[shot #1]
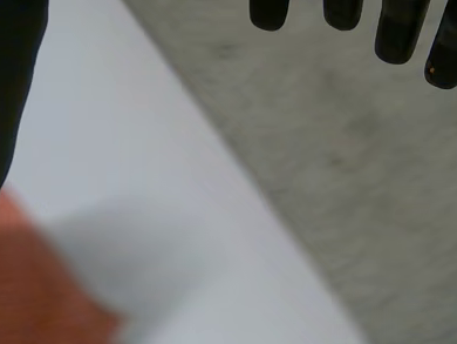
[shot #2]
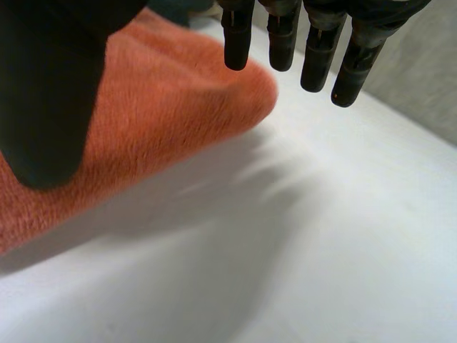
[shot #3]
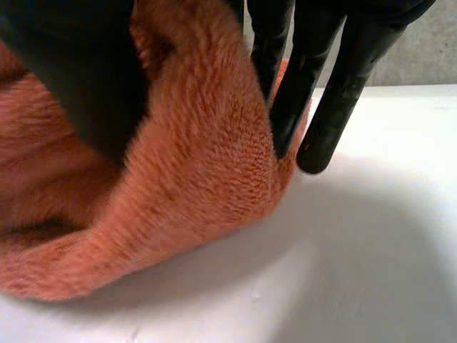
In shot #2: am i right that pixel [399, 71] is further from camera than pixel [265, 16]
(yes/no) no
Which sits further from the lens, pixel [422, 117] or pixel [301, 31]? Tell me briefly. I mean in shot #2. I'd go with pixel [301, 31].
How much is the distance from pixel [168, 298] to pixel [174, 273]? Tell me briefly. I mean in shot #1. About 26 mm.
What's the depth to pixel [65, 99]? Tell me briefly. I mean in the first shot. Roughly 374 mm.
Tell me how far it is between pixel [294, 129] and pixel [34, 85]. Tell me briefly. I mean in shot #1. It comes to 326 mm.
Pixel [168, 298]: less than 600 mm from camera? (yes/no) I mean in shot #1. yes
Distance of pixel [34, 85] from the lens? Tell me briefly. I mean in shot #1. About 351 mm.
